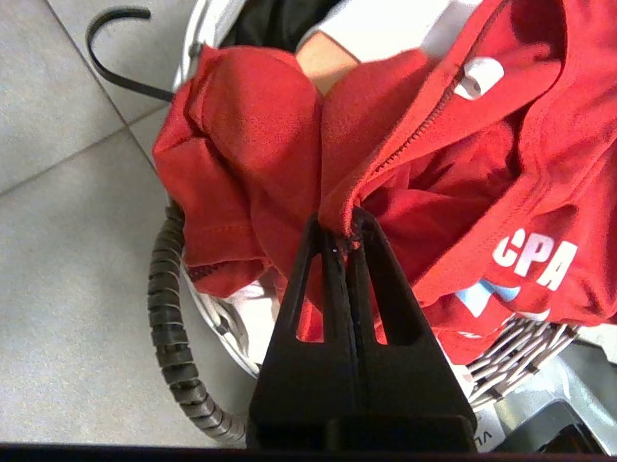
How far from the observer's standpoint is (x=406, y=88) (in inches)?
7.16

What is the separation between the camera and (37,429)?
50.9 centimetres

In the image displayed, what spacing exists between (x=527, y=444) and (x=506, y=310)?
320 mm

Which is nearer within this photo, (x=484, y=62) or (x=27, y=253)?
(x=484, y=62)

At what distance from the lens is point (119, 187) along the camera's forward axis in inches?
20.53

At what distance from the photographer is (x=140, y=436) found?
550 mm

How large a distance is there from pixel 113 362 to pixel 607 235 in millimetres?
538

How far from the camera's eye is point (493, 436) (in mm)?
452

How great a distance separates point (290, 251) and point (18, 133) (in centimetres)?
45.7

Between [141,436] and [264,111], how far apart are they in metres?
0.53

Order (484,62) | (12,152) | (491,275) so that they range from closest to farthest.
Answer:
(484,62) → (491,275) → (12,152)

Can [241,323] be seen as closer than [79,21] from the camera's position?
Yes

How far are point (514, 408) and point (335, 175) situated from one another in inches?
16.82

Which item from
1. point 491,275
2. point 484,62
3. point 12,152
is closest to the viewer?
point 484,62

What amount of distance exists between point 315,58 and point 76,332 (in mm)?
457

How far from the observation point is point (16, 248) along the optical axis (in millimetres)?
485

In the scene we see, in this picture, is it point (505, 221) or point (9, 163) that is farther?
point (9, 163)

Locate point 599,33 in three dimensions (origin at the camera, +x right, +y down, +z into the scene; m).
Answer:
(0.154, -0.105, 0.227)

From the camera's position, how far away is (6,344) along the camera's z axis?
19.22 inches

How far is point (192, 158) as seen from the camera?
0.20m

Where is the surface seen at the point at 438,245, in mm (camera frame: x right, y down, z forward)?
(59, 6, 193)

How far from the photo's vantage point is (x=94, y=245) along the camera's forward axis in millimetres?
518

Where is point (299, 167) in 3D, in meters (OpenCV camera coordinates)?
(-0.004, -0.026, 0.173)
